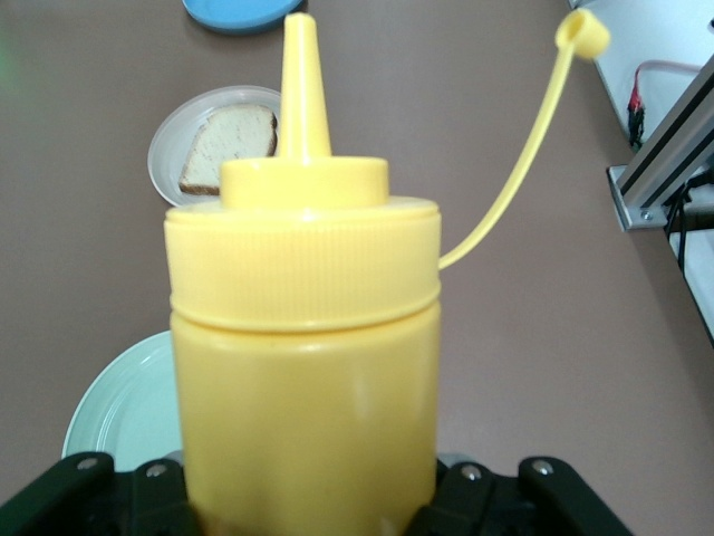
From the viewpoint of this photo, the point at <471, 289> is 45 cm away.
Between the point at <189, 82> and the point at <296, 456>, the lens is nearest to the point at <296, 456>.
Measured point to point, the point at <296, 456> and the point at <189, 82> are 66 cm apart.
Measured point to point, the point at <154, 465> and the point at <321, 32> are 67 cm apart.
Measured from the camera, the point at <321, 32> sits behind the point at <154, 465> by 53 cm.
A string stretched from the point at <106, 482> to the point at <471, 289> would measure 39 cm.
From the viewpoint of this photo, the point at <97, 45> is 66 cm away.
